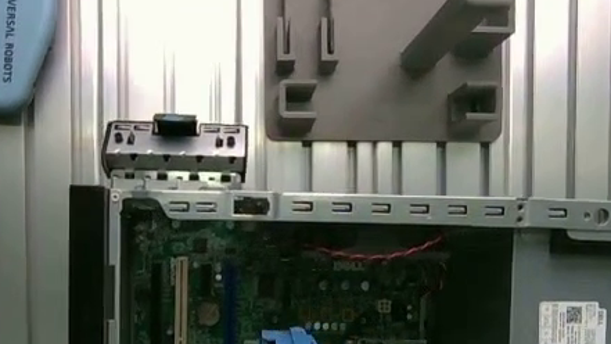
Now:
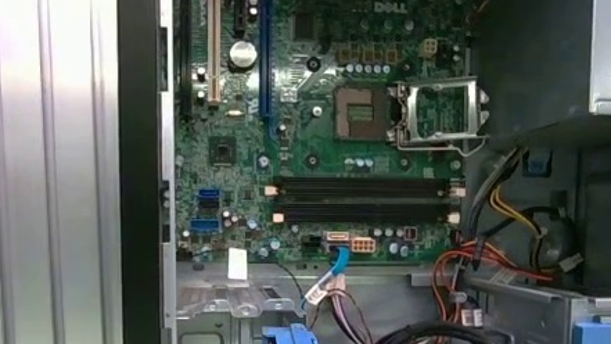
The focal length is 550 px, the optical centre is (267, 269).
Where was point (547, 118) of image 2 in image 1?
out of view
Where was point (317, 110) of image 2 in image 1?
out of view
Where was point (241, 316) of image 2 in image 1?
out of view
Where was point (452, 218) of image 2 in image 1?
out of view
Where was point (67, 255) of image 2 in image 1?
out of view
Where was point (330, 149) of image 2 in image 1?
out of view
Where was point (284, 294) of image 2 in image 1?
out of view
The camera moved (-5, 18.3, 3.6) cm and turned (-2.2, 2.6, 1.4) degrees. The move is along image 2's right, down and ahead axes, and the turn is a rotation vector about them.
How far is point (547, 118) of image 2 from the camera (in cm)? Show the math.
Match in image 1: out of view, so can't triangulate
Estimated depth ~ 34.4 cm
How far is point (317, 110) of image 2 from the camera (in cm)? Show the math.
Match in image 1: out of view, so can't triangulate
Estimated depth ~ 42.7 cm
